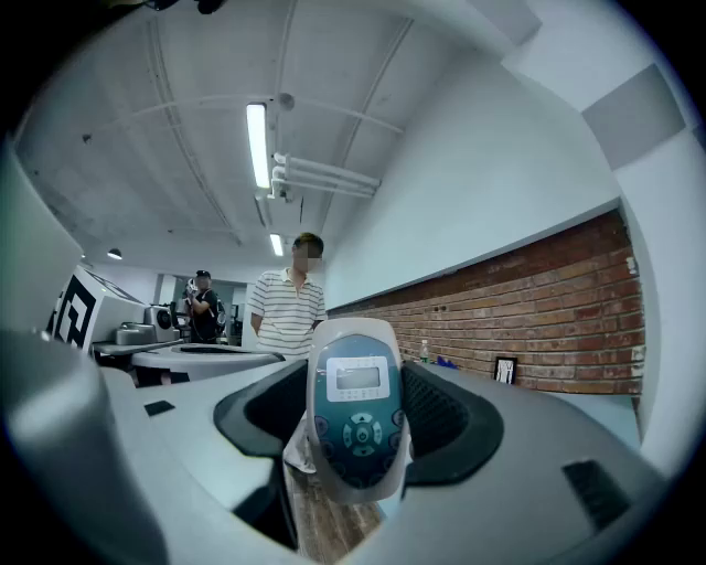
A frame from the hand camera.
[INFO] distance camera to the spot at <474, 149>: 0.7 metres
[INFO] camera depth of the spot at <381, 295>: 2.0 metres
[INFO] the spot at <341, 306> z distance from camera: 3.2 metres
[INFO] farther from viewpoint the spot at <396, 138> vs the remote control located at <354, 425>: The spot at <396, 138>
